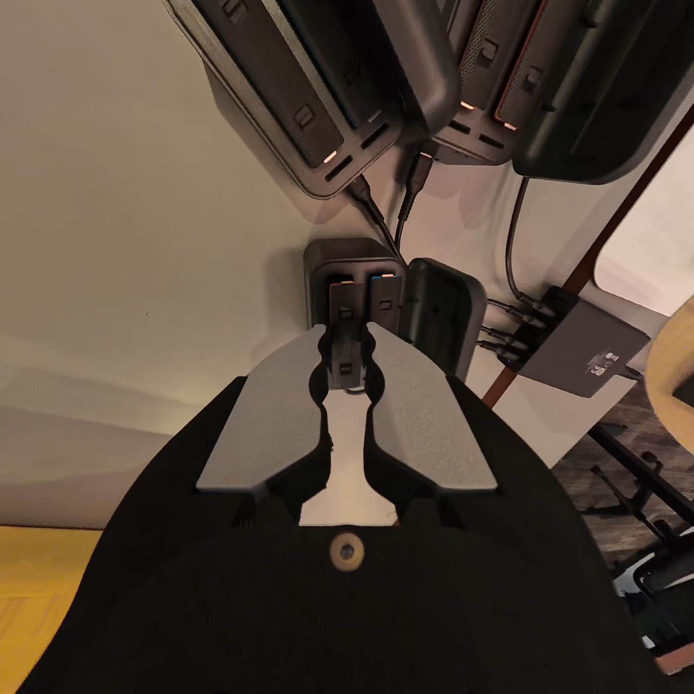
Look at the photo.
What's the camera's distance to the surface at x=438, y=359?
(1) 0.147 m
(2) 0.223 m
1

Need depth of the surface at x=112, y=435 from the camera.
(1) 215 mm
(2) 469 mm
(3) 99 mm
1

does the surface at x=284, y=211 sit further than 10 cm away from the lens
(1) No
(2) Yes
2

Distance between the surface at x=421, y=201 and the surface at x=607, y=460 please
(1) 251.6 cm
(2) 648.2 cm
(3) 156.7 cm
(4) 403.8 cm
1

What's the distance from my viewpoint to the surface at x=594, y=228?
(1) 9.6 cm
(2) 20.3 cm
2

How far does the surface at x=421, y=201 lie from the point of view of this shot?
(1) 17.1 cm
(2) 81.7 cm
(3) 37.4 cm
1

